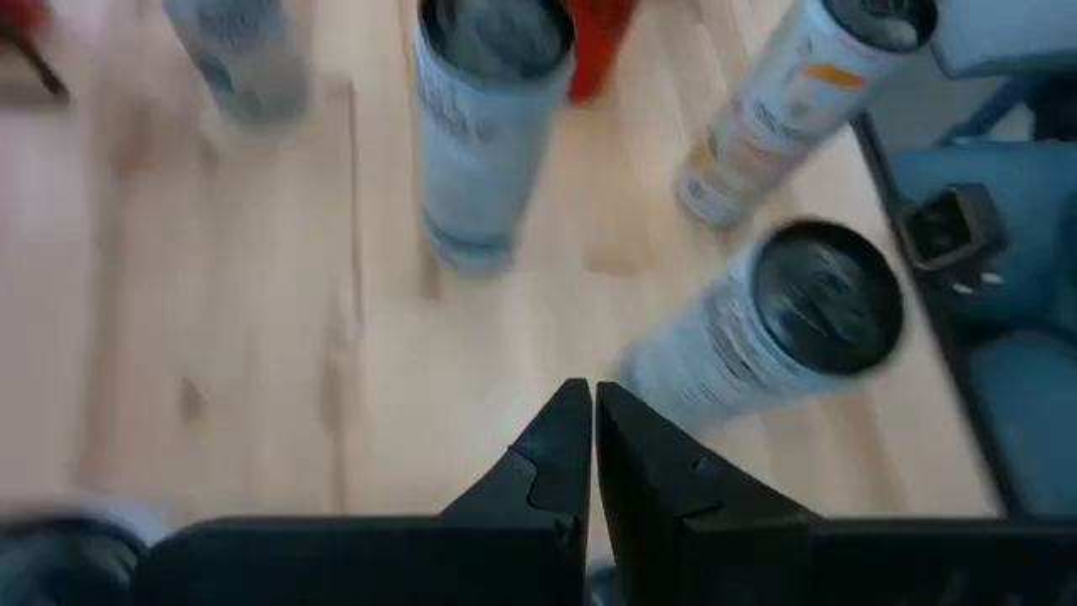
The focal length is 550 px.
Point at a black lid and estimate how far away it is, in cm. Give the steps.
Position in the image: (825, 285)
Edges: (770, 239), (886, 356)
Span in pixels = √((886 − 770)² + (356 − 239)²) = 165 px
Physical span ≈ 5.0 cm
Distance from the camera = focal length × physical span / span in pixels = 550 × 5.0 / 165 = 16.7 cm
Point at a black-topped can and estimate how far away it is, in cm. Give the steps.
Position in the image: (786, 329)
Edges: (725, 274), (797, 396)
Span in pixels = √((797 − 725)² + (396 − 274)²) = 142 px
Physical span ≈ 4.6 cm
Distance from the camera = focal length × physical span / span in pixels = 550 × 4.6 / 142 = 17.8 cm
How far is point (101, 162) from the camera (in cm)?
30.0
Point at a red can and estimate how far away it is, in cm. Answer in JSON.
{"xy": [596, 31], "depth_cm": 31.9}
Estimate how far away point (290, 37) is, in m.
0.293
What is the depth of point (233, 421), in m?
0.268
